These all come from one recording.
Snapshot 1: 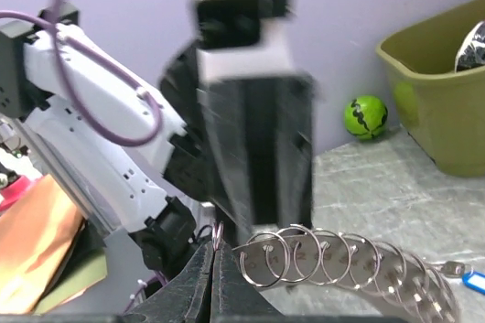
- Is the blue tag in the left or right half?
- Right.
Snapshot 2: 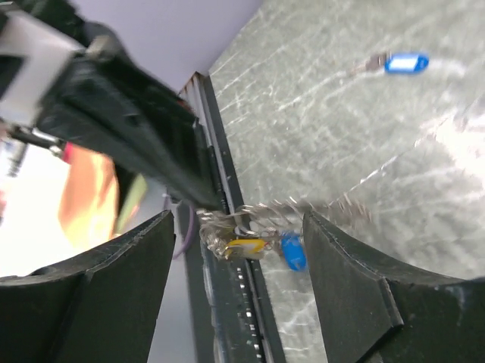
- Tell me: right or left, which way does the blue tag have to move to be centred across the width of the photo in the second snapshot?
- Left.
